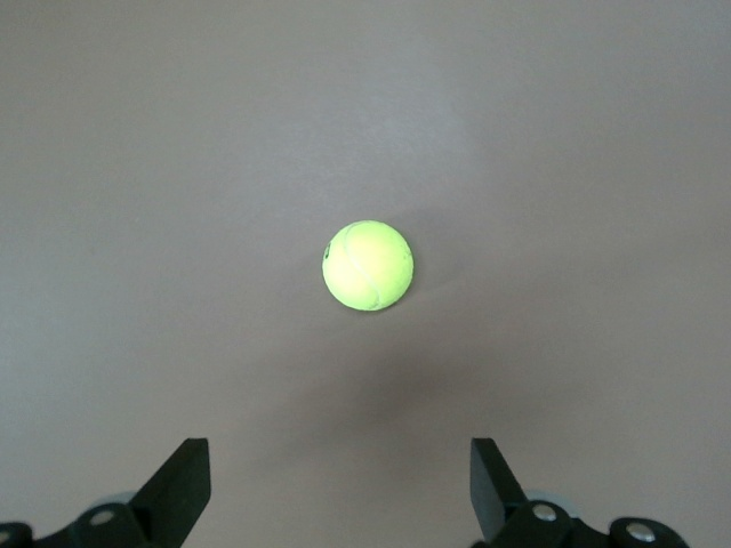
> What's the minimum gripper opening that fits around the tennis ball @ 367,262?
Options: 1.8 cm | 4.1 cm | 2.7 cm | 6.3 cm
6.3 cm
